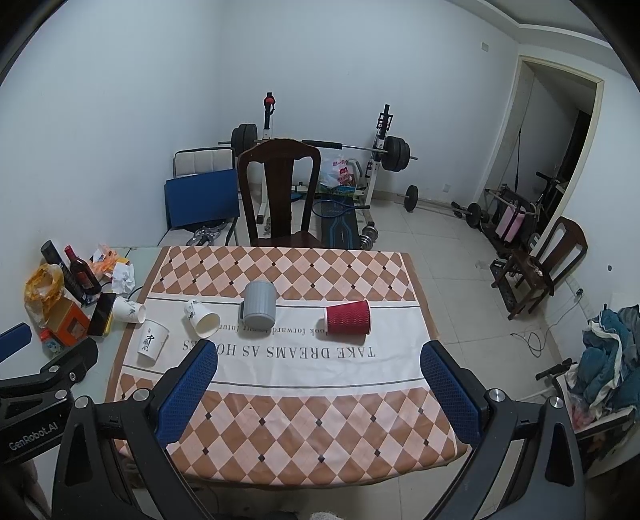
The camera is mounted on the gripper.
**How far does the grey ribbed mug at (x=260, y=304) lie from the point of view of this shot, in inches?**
~23.2 inches.

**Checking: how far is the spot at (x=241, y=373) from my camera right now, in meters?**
~0.537 meters.

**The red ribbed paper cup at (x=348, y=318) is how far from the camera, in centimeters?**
~59.9 centimeters.

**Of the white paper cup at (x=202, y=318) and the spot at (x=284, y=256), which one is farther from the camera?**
The spot at (x=284, y=256).

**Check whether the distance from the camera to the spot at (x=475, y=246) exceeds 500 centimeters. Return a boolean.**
False

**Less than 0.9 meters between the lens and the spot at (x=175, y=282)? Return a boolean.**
True

